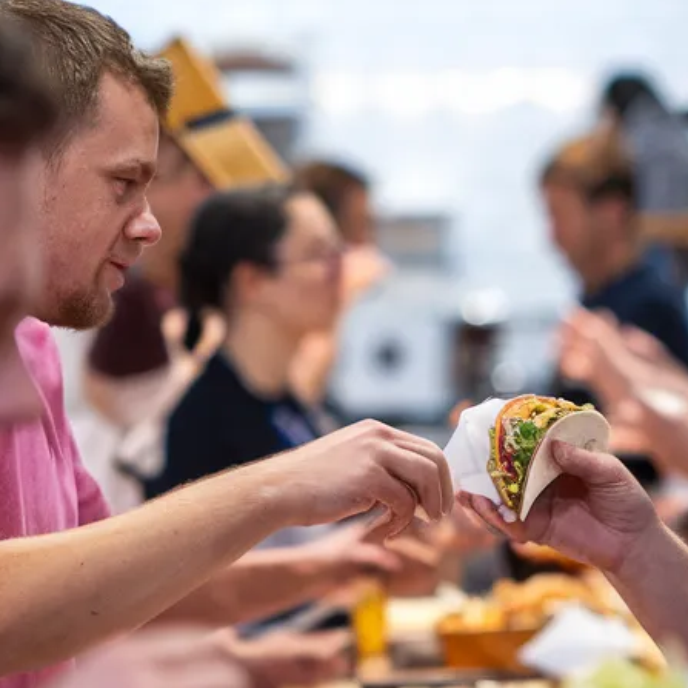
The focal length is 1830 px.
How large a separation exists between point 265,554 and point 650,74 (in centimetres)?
647

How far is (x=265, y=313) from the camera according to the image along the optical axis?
4.95 meters

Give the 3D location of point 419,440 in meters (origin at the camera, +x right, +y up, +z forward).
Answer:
(0.11, -0.14, 2.56)

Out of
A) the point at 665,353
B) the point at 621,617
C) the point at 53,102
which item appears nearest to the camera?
the point at 53,102

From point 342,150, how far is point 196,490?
7679 millimetres

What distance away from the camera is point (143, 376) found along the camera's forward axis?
574 cm

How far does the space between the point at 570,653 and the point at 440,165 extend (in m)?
8.80

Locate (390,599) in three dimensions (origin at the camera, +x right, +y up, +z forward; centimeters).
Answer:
(14, -77, 549)

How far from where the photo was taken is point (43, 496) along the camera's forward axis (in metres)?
2.59

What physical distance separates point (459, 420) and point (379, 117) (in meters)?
7.30

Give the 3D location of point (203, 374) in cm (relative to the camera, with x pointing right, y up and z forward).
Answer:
(-36, -8, 474)

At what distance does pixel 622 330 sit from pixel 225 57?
12.1 ft

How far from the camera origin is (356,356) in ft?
27.8

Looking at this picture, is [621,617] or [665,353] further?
[665,353]

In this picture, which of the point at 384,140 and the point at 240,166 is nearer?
the point at 240,166

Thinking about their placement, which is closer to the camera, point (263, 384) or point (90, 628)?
point (90, 628)

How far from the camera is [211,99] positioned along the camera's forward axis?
16.6ft

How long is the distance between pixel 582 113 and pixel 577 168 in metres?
3.35

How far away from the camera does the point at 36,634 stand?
2207 millimetres

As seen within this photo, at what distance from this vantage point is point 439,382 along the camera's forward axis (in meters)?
8.45

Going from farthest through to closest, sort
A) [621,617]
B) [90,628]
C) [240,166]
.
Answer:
[240,166] > [621,617] > [90,628]

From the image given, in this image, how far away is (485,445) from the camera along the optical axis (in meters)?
2.64

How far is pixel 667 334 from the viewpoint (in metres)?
6.57
